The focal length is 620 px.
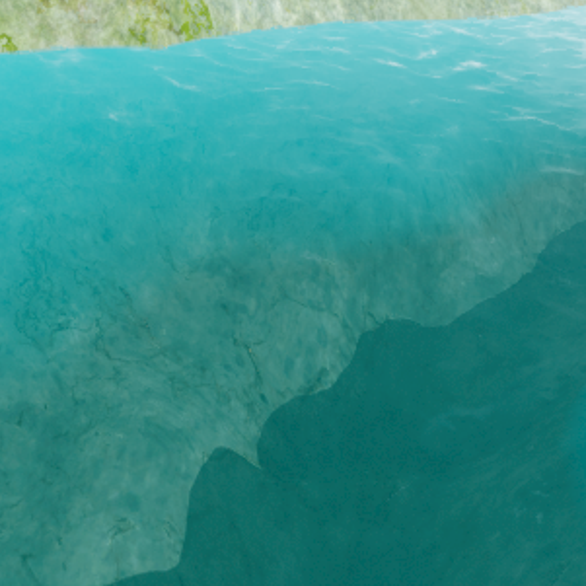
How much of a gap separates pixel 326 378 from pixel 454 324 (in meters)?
4.21

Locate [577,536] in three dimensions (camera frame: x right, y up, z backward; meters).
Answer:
(4.95, -4.17, -11.22)

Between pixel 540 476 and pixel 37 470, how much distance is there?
9754 mm

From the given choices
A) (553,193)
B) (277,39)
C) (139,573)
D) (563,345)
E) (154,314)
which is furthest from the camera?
(553,193)

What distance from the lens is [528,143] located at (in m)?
21.3

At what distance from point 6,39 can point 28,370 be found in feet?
28.4

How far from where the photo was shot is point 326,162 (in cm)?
1747

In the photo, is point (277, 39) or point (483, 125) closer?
point (277, 39)

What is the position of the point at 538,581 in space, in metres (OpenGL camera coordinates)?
(4.33, -5.00, -11.45)

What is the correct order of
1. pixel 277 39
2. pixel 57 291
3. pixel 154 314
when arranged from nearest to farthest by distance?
pixel 57 291, pixel 154 314, pixel 277 39

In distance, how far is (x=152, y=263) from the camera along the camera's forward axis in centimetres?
1548

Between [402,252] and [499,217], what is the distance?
4.47 metres

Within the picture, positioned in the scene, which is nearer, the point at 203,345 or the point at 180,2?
the point at 203,345

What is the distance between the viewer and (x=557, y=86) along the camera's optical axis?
73.3 ft

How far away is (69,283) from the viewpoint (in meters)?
14.0

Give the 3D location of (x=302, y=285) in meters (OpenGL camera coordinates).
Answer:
(0.27, 0.28, -16.74)

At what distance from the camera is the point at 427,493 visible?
15402mm

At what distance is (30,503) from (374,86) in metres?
15.3

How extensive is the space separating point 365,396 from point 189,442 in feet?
20.4

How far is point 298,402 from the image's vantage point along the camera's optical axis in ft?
54.5

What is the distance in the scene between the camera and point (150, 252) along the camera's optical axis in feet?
51.0

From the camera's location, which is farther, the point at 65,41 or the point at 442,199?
the point at 442,199

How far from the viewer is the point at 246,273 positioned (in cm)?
1642
